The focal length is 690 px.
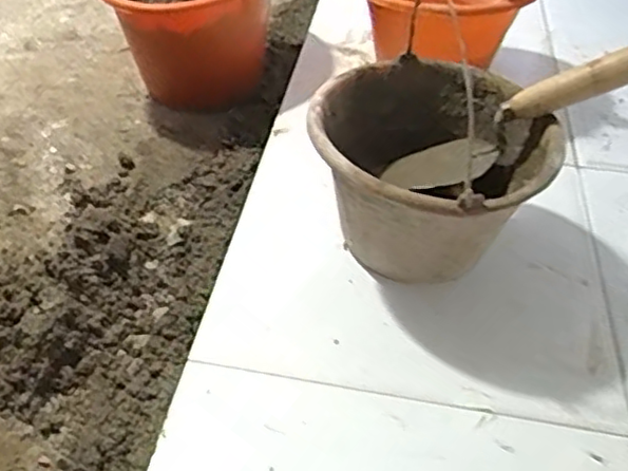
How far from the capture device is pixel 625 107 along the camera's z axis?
1.024 m

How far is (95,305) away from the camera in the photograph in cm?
71.8

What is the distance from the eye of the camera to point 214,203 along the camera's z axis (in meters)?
0.871

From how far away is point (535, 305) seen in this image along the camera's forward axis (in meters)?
0.718

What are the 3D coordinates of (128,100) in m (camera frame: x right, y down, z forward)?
(-0.291, -0.211, 1.058)

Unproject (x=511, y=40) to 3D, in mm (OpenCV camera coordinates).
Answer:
(324, -321, 1155)

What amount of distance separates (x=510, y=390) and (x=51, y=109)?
2.525 ft

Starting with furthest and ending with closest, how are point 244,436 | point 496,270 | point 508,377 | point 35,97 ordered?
point 35,97 → point 496,270 → point 508,377 → point 244,436

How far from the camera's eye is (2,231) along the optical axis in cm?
82.9

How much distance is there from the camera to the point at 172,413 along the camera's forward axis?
0.595 meters

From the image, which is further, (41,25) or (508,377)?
(41,25)

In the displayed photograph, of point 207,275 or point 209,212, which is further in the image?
point 209,212

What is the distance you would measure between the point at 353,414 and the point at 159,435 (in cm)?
16.9

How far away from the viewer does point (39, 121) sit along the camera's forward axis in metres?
0.995

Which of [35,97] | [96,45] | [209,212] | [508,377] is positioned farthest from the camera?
[96,45]

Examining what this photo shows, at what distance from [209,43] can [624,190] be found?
1.860 ft

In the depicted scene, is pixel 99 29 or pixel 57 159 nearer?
pixel 57 159

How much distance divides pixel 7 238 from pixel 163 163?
232mm

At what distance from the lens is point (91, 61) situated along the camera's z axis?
45.20 inches

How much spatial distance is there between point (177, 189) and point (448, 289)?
382 millimetres

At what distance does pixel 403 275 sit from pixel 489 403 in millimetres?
157

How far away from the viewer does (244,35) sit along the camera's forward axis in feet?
3.131

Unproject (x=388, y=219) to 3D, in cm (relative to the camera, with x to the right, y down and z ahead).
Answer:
(7.3, -1.6, 67.9)
